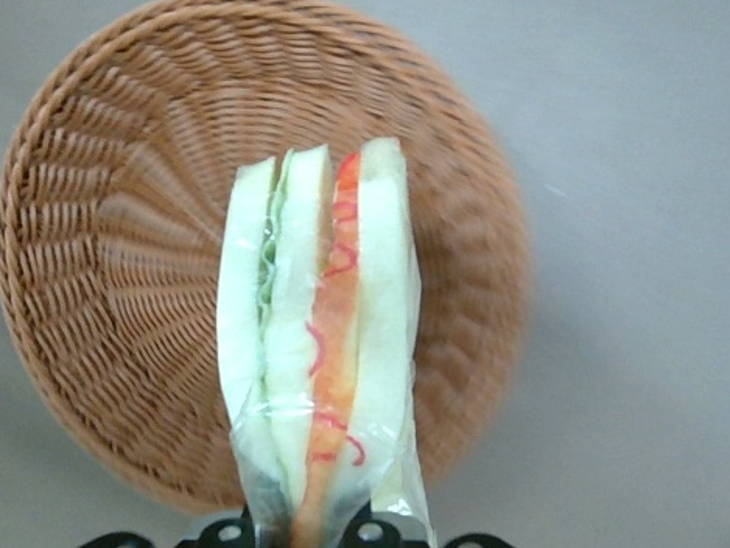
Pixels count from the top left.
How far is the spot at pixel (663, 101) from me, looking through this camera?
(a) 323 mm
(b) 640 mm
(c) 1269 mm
(a)
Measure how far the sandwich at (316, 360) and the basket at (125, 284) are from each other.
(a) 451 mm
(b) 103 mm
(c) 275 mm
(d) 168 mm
(c)
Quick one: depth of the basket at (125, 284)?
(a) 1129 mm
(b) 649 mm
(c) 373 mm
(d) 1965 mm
(c)
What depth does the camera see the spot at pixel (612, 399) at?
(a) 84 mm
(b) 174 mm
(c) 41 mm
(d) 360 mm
(d)
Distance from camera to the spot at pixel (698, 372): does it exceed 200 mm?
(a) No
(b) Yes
(b)
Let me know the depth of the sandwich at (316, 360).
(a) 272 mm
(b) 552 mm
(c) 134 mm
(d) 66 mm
(c)
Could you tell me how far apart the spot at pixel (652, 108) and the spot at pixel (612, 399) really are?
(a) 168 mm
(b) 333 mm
(a)
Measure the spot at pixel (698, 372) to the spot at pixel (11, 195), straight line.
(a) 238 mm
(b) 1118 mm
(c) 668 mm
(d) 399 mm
(d)
